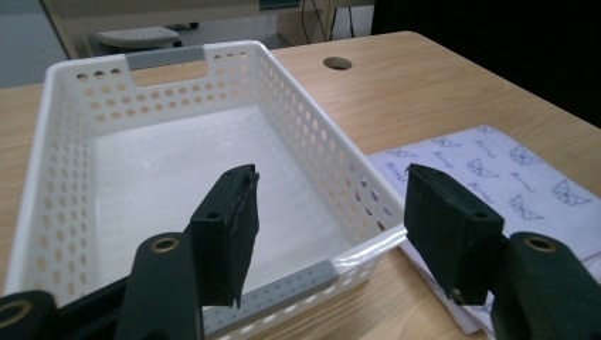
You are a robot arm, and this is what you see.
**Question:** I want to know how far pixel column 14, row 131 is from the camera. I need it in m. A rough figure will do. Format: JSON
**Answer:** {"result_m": 0.34}

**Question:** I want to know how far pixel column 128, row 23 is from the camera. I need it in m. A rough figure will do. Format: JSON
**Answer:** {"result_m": 1.21}

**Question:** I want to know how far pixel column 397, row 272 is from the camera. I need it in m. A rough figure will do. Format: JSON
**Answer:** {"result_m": 0.25}

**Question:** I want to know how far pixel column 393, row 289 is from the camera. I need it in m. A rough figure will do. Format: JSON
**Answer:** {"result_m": 0.24}

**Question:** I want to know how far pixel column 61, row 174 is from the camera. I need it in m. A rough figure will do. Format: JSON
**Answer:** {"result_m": 0.22}

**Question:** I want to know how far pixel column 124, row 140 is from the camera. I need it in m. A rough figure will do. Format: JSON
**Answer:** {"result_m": 0.34}

